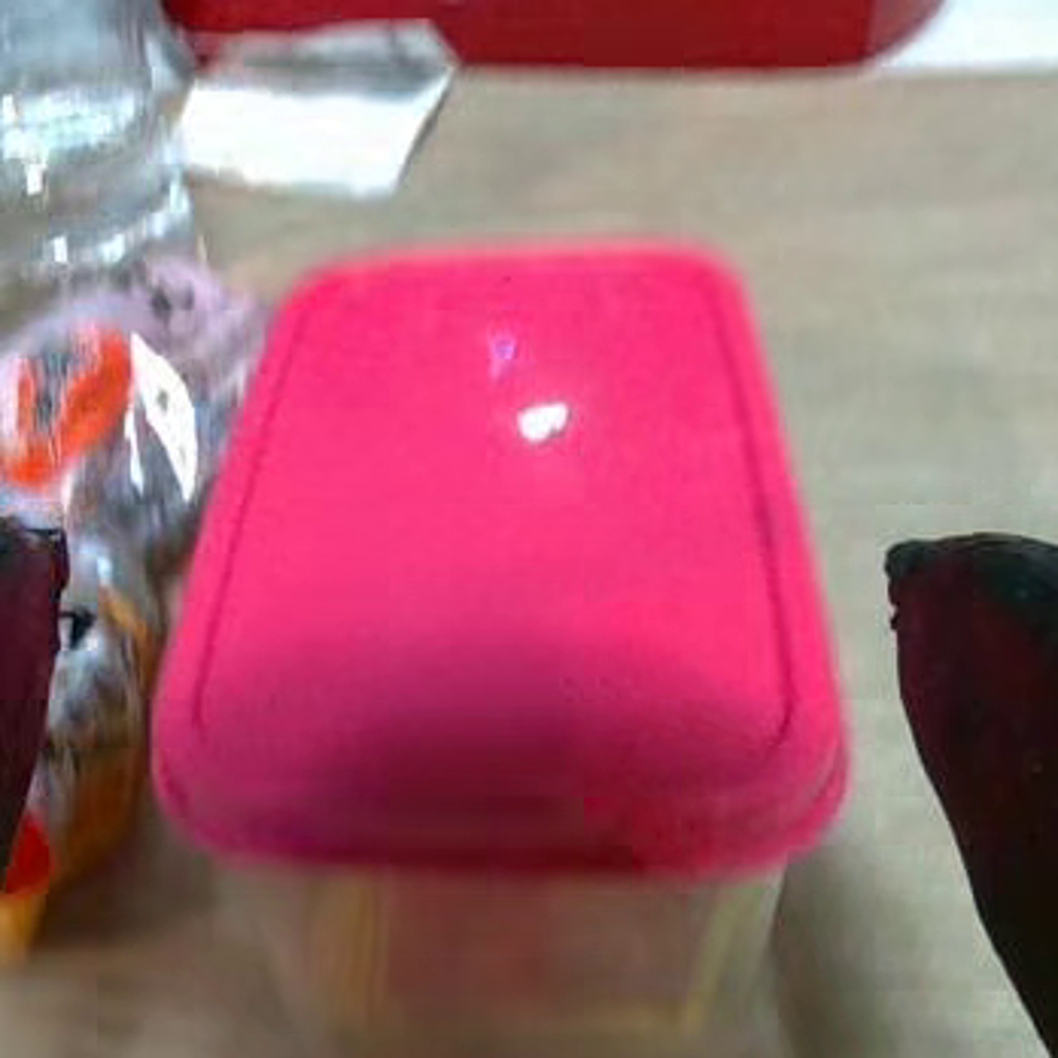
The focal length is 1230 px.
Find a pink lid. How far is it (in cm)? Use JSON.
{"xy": [500, 624], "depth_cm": 12.4}
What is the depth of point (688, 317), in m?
0.157
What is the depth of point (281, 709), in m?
0.120
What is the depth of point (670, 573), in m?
0.126
